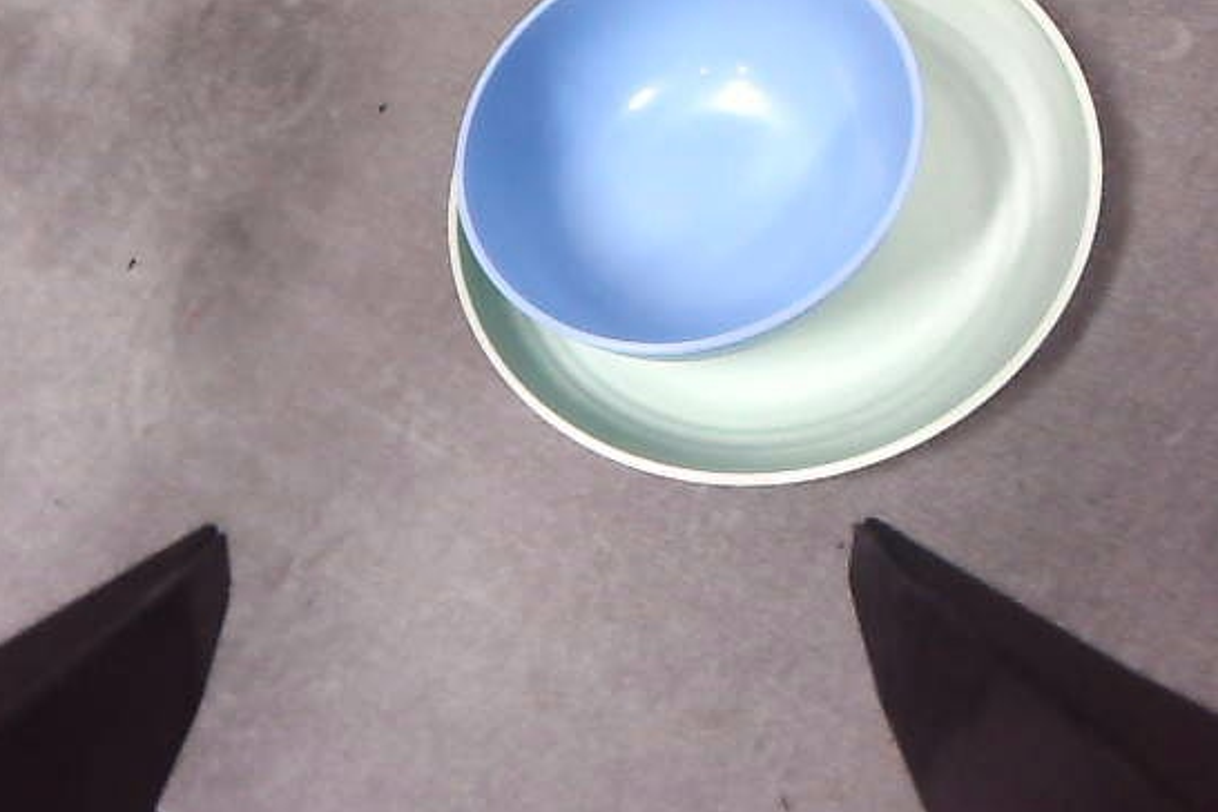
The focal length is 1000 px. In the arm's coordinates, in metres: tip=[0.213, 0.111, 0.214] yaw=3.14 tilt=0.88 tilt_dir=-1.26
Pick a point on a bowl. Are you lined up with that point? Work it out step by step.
Bowl: pixel (690, 141)
Going straight down, the gripper lands at: (772, 696)
Gap right in the image ≈ -0.010 m
Gap up in the image ≈ 0.182 m
Image right, in the arm's axes = (cos(yaw), sin(yaw)) = (cos(3.14), sin(3.14)) = (-1.000, 0.002)
Image up, in the arm's axes = (-sin(yaw), cos(yaw)) = (-0.002, -1.000)
Move = gap right × image right + gap up × image up = -0.010 × (-1.000, 0.002) + 0.182 × (-0.002, -1.000) = (0.010, -0.182) m
New position = tip + move = (0.213, 0.111) + (0.010, -0.182) = (0.223, -0.071) m
Distance to move = √(0.010² + (-0.182)²) = 0.182 m
Lined up (within 0.02 m)? 0.182 ≥ 0.02, so no
